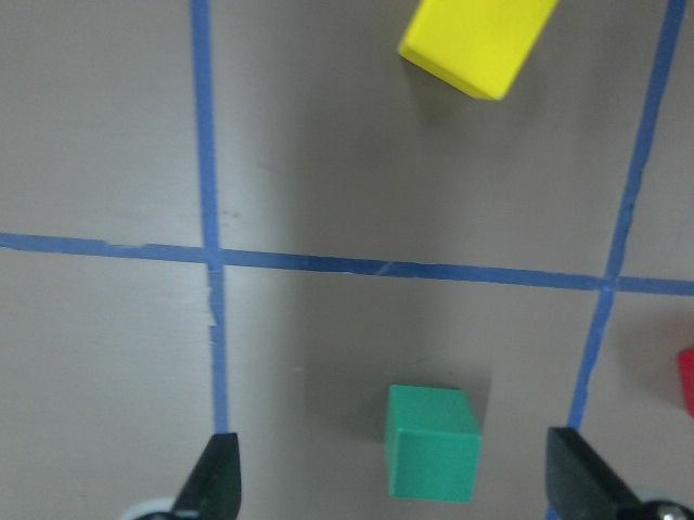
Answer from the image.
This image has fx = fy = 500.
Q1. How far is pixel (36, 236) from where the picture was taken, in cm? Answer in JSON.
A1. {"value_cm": 31.0}

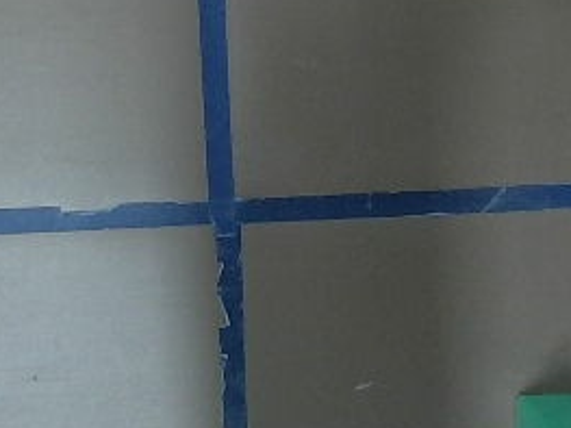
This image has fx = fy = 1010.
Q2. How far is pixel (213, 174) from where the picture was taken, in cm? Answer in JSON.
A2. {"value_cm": 37.9}

